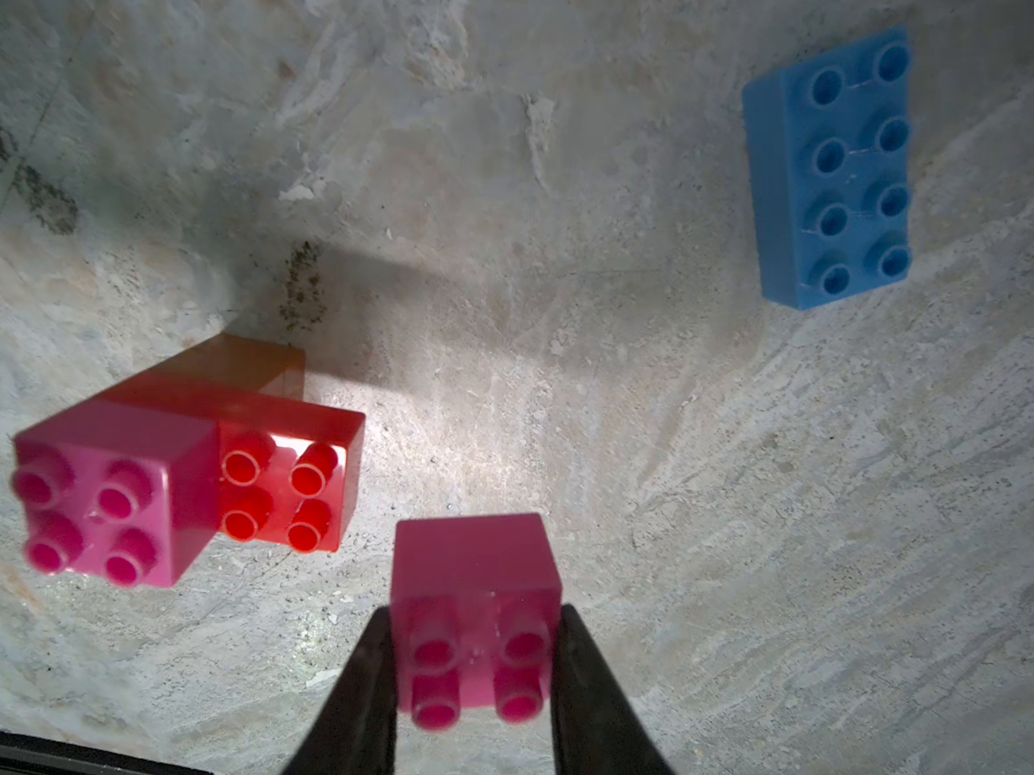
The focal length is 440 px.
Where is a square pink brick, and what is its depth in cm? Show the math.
Location: (476, 585)
Endpoints: (392, 627), (559, 619)
Size in the image = √((559 - 392)² + (627 - 619)²) = 167 px
Real size ≈ 3.1 cm
Depth = focal length × real size / size in the image = 440 × 3.1 / 167 = 8.2 cm
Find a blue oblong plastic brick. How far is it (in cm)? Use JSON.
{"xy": [827, 110], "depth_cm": 11.5}
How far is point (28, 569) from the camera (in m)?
0.195
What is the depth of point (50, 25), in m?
0.129
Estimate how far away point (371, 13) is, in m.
0.129
